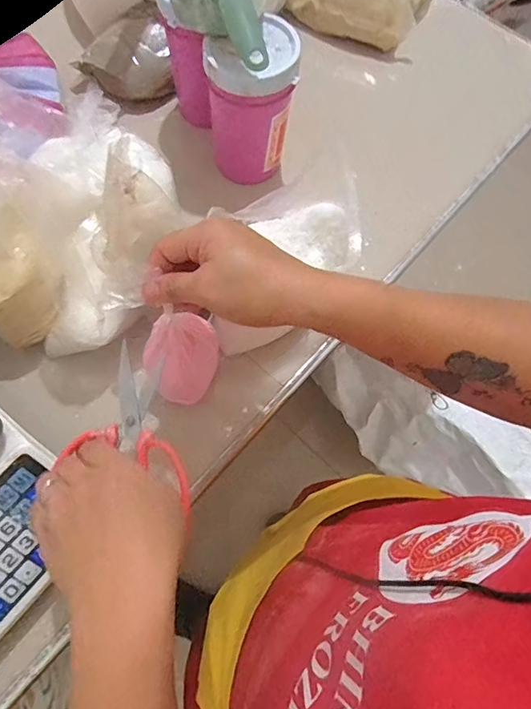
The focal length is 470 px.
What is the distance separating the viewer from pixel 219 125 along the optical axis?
495 mm

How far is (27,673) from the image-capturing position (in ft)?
1.23

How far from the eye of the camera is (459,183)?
31.21 inches

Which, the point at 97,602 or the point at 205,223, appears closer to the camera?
the point at 97,602

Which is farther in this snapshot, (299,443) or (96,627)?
(299,443)

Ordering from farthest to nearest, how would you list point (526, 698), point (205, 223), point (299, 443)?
point (299, 443) → point (205, 223) → point (526, 698)

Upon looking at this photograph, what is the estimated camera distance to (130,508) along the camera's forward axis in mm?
286

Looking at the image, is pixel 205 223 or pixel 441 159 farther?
pixel 441 159

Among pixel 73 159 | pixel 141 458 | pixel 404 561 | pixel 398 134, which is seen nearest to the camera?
pixel 404 561

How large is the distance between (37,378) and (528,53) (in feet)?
2.40

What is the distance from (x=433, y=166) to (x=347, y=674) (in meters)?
0.78

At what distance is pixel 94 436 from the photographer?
354mm

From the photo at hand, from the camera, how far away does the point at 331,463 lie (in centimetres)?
123.8

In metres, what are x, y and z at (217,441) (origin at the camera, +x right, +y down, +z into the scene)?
(-0.046, 0.083, 0.451)

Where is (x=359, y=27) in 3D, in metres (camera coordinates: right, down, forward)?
(0.119, -0.415, 0.601)

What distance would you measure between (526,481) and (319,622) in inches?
28.49

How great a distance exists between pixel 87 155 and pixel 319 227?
8.80 inches

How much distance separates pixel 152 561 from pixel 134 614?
0.093 ft

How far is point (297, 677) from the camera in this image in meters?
0.26

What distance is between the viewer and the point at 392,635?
203 millimetres

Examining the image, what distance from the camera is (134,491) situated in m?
0.29

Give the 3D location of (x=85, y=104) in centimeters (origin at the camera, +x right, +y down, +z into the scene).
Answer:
(-16.6, -23.0, 43.4)

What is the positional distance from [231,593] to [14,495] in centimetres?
22.8
